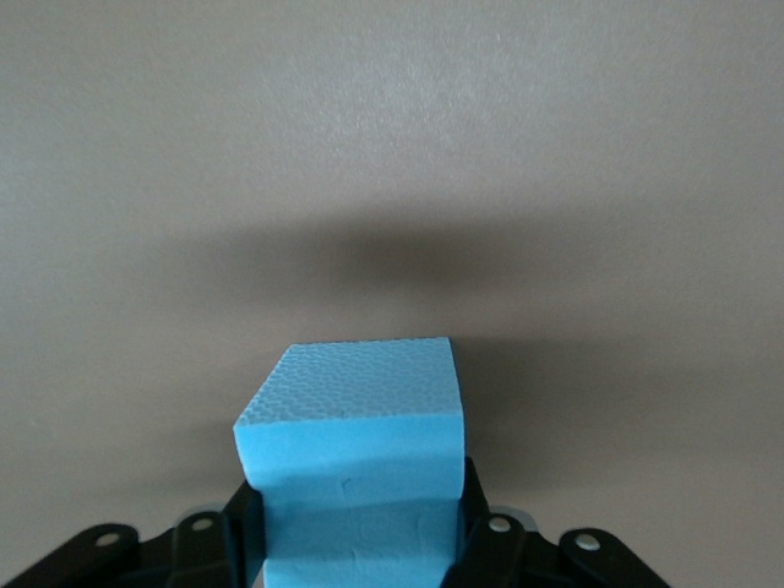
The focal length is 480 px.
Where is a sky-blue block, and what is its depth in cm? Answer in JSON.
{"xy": [349, 434], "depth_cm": 12.4}
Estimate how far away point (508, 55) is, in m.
0.14
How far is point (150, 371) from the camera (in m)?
0.17
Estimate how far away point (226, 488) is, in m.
0.19
